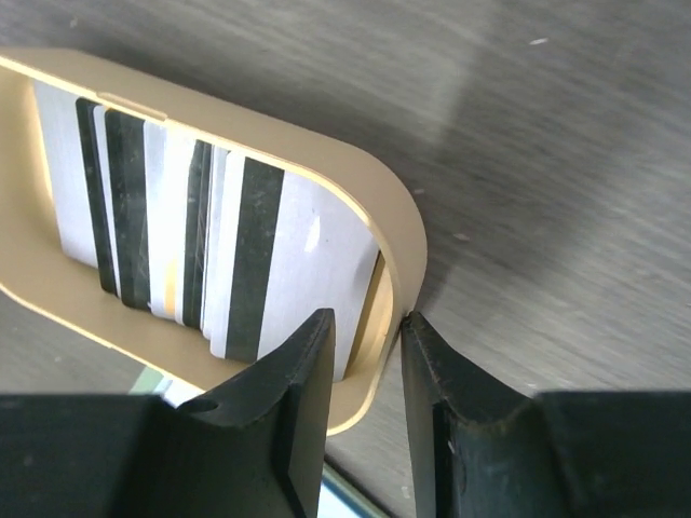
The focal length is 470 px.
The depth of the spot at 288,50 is 0.158 meters.
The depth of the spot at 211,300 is 0.187 meters.
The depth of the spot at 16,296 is 0.201 meters.
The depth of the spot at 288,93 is 0.164 meters.
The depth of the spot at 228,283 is 0.179 meters.
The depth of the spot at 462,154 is 0.149 meters.
